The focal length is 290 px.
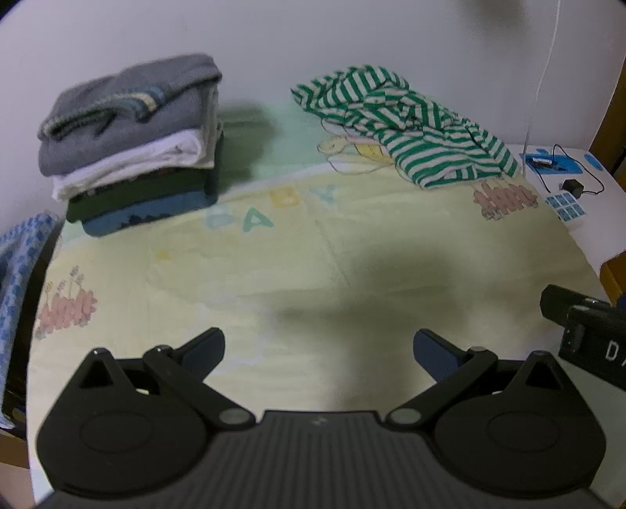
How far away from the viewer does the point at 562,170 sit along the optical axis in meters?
0.609

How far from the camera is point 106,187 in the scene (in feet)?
0.860

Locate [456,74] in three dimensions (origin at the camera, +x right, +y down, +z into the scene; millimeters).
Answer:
(295, -413, 499)

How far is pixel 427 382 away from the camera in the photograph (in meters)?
0.219

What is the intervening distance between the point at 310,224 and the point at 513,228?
25.8 centimetres

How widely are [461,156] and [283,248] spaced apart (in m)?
0.279

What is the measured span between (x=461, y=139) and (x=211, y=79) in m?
0.363

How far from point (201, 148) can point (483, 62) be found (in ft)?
2.074

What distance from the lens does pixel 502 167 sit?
37.4 cm

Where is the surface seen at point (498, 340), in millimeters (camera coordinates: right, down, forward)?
(167, 74, 236)

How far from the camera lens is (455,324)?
0.819 feet

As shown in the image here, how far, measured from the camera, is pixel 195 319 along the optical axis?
0.258 m

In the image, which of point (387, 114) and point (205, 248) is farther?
point (387, 114)

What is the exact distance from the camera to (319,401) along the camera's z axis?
0.214 metres

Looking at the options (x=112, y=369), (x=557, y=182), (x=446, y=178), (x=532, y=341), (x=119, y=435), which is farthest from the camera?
(x=557, y=182)

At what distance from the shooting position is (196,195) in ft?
1.061

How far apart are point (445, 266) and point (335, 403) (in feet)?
0.578

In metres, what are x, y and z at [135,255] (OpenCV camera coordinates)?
(-0.231, -0.009, 0.305)

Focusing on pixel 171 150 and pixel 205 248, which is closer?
pixel 171 150

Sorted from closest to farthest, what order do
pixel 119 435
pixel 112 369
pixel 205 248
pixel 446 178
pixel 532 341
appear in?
pixel 119 435 → pixel 112 369 → pixel 532 341 → pixel 205 248 → pixel 446 178

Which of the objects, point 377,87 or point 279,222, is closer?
point 279,222

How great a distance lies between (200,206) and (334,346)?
0.771ft

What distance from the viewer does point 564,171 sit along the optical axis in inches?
23.86
